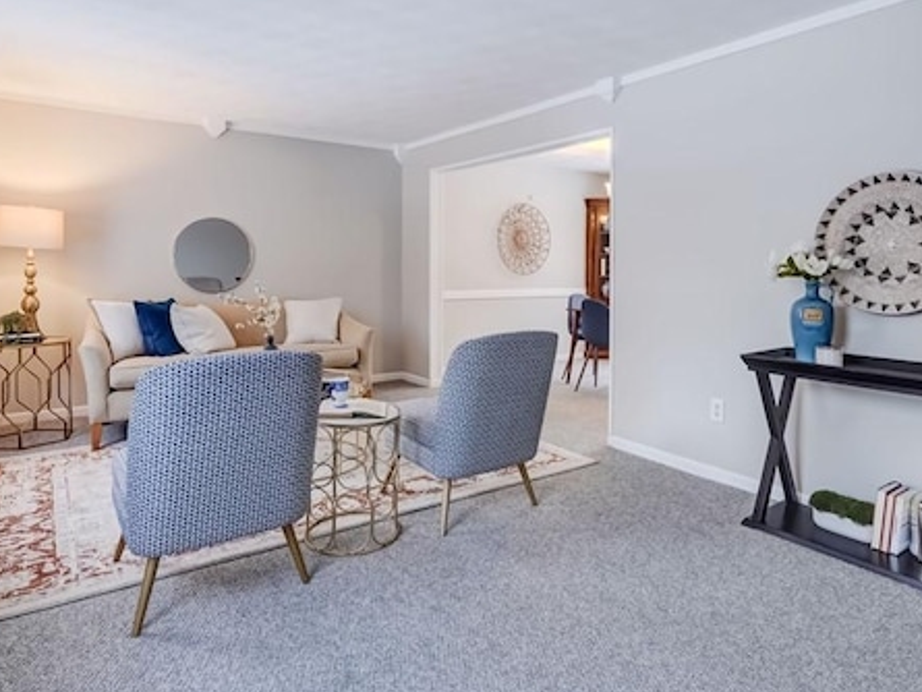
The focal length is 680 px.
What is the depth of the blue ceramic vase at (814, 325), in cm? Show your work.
Endpoints: (811, 279), (811, 362)
Real span ≈ 35.2 cm
Span in the image = 362 − 279 = 83 px
Distance from the camera = focal length × real span / span in the image = 680 × 35.2 / 83 = 288.4 cm
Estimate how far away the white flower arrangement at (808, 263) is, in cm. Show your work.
Endpoints: (773, 262), (854, 266)
Real span ≈ 34.2 cm
Span in the image = √((854 − 773)² + (266 − 262)²) = 81 px
Distance from the camera = focal length × real span / span in the image = 680 × 34.2 / 81 = 287.1 cm
